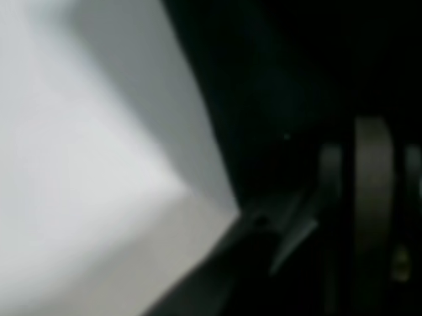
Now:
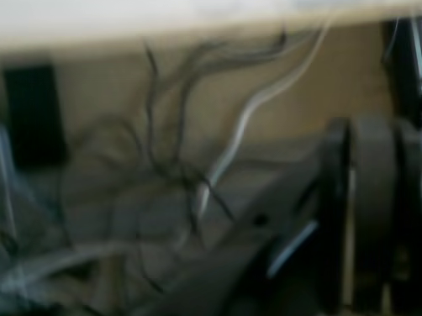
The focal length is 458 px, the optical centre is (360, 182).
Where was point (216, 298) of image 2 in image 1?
on the gripper
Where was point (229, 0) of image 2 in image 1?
out of view
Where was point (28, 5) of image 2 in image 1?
out of view
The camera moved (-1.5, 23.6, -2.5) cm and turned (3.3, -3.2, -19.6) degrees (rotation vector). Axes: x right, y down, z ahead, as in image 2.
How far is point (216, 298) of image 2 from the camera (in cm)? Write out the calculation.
Match in image 1: it moves with the camera, so can't triangulate
Depth by eye: about 6.8 cm
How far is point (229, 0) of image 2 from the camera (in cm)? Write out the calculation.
Match in image 1: out of view, so can't triangulate
Depth by eye: about 14.1 cm
